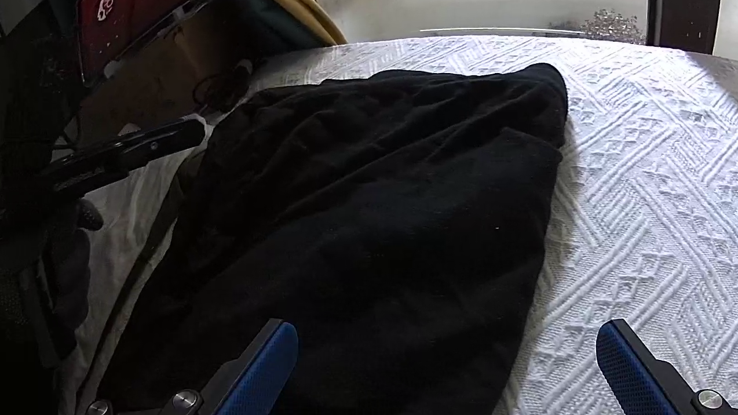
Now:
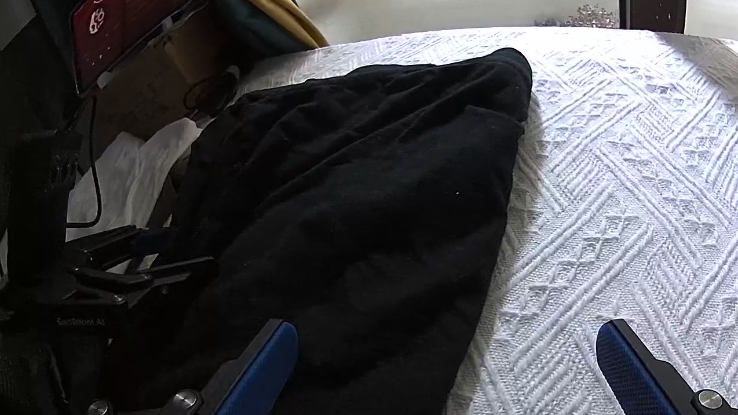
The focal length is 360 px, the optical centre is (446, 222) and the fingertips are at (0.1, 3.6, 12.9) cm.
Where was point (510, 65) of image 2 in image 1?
[548, 85]
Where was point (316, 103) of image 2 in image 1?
[336, 110]
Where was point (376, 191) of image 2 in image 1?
[403, 219]
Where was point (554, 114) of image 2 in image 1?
[589, 137]
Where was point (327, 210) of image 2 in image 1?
[347, 234]
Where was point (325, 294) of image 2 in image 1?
[345, 328]
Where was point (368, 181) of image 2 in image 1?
[393, 206]
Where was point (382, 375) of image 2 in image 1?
out of view
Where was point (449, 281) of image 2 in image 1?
[484, 323]
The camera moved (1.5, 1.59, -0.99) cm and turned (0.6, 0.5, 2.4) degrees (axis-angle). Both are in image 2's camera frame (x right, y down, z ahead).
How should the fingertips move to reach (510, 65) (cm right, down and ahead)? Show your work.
Match in image 1: (548, 85)
Lens distortion: too large to triangulate
Estimated depth ~ 20.1 cm
Right of the camera ~ 3.8 cm
Down from the camera ~ -9.5 cm
From the fingertips = (right, down, depth) - fingertips = (3.8, -9.5, 20.1) - (0.1, 3.6, 12.9) = (3.7, -13.1, 7.2) cm
Between the fingers? no
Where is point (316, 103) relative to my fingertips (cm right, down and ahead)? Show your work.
Match in image 1: (336, 110)
Lens distortion: too large to triangulate
Estimated depth ~ 23.4 cm
Right of the camera ~ -9.2 cm
Down from the camera ~ -8.5 cm
From the fingertips = (right, down, depth) - fingertips = (-9.2, -8.5, 23.4) - (0.1, 3.6, 12.9) = (-9.3, -12.1, 10.5) cm
Between the fingers? no
